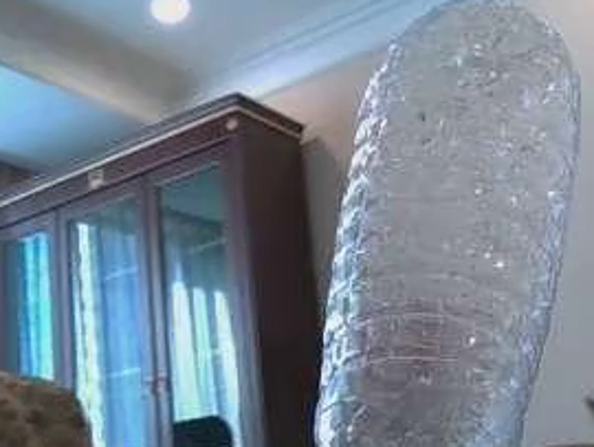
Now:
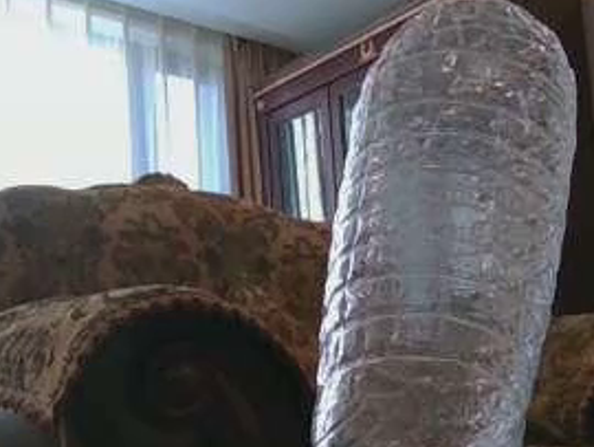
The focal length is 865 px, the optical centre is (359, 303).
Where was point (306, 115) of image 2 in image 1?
[37, 236]
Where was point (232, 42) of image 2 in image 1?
out of view
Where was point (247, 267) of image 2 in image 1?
out of view
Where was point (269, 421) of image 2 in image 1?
out of view
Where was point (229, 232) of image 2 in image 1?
out of view
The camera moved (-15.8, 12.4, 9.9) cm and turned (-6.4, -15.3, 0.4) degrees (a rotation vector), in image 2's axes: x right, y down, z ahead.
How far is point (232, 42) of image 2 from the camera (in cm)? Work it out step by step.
In image 1: out of view, so can't triangulate
Depth ≈ 412.4 cm
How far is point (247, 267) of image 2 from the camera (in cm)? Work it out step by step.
In image 1: out of view, so can't triangulate
Depth ≈ 171.0 cm
